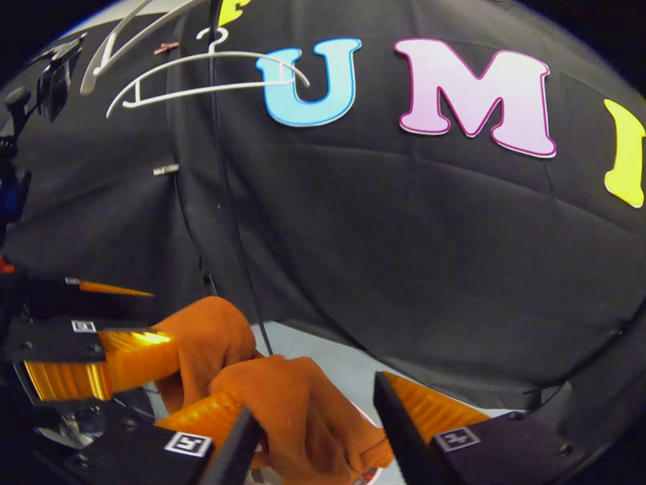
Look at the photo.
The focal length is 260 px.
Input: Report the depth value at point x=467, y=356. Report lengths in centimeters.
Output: around 66.7 centimeters
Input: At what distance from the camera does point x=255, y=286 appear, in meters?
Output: around 0.994 meters
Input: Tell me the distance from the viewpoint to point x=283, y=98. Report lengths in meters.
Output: around 0.591 meters
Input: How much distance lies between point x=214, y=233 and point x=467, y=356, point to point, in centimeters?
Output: around 108.9 centimeters
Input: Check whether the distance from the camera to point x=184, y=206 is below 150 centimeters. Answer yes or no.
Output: yes
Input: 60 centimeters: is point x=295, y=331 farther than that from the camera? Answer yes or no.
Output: yes
